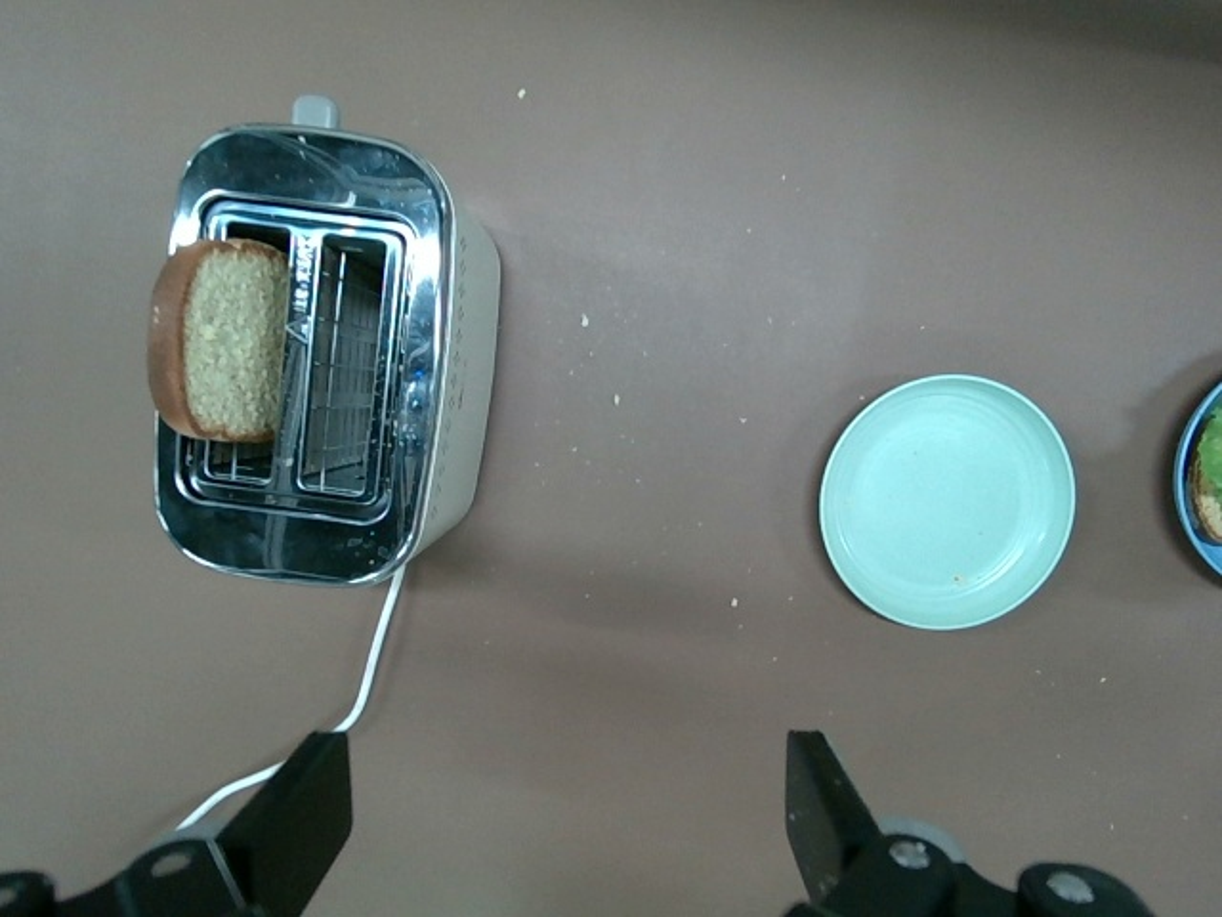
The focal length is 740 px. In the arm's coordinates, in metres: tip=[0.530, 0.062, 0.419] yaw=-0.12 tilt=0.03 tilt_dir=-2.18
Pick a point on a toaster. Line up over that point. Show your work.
Toaster: at (451, 383)
Spot straight below the gripper: (613, 482)
Offset right in the image ≈ -0.089 m
Offset up in the image ≈ 0.081 m
Image right, in the arm's axes = (cos(yaw), sin(yaw)) = (cos(-0.12), sin(-0.12)) = (0.993, -0.120)
Image up, in the arm's axes = (-sin(yaw), cos(yaw)) = (0.120, 0.993)
Move = offset right * image right + offset up * image up = -0.089 * (0.993, -0.120) + 0.081 * (0.120, 0.993) = (-0.079, 0.091) m
Goal = tip + move = (0.530, 0.062) + (-0.079, 0.091) = (0.451, 0.153) m
Length of the move = sqrt((-0.079)^2 + 0.091^2) = 0.121 m
Lined up before moving (within 0.02 m)? 0.121 >= 0.02, so no
